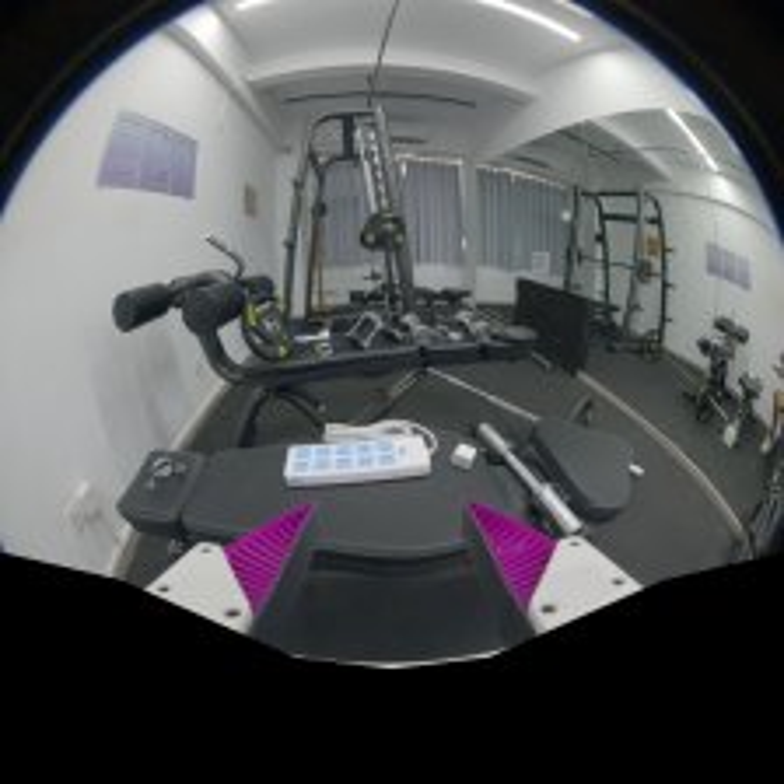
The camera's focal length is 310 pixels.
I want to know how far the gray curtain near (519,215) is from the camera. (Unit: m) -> Depth: 4.286 meters.
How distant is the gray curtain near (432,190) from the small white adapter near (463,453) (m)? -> Straight line: 4.722 meters.
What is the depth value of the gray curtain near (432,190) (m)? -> About 4.011 meters from the camera.
